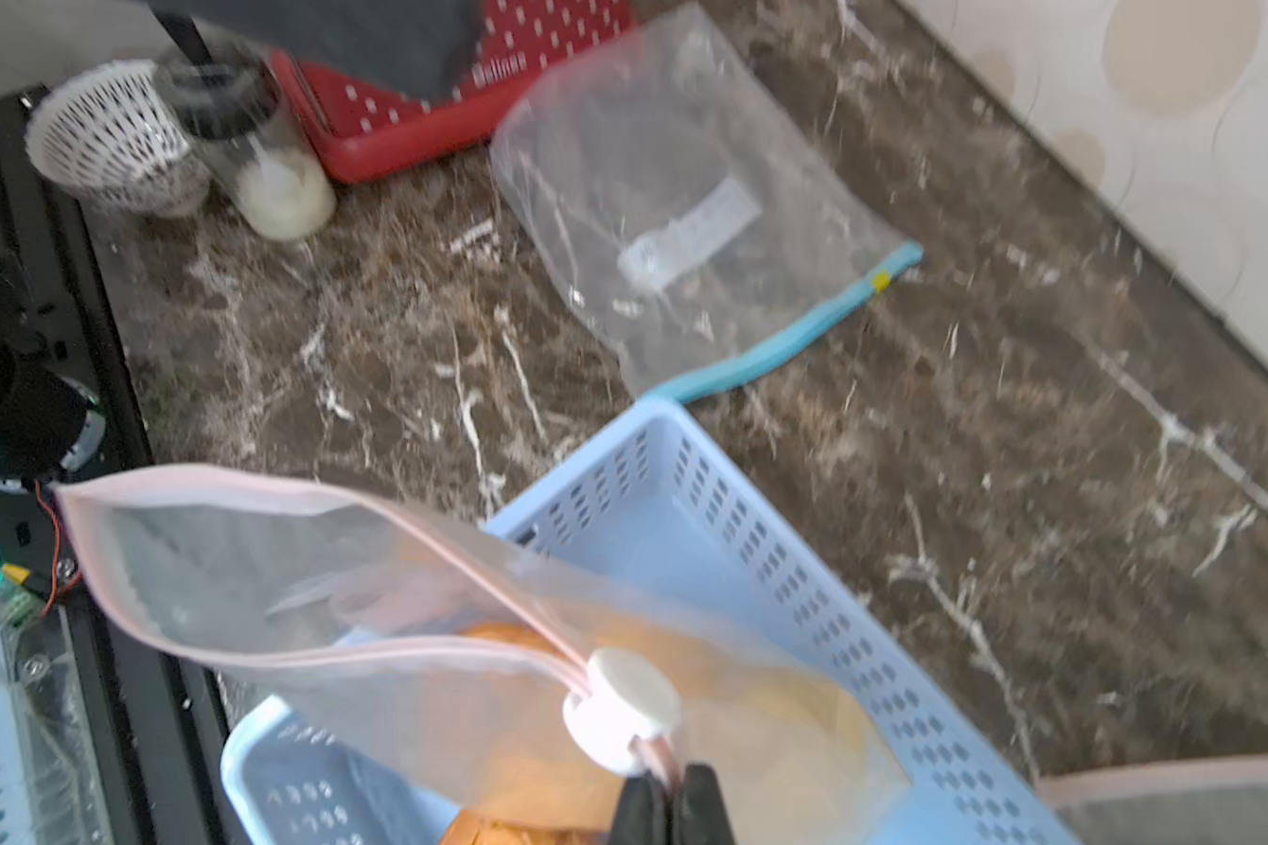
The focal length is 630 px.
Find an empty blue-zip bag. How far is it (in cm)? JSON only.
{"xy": [678, 211], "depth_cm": 49.8}
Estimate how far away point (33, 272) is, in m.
0.437
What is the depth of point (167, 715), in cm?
34.4
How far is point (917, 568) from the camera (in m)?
0.400
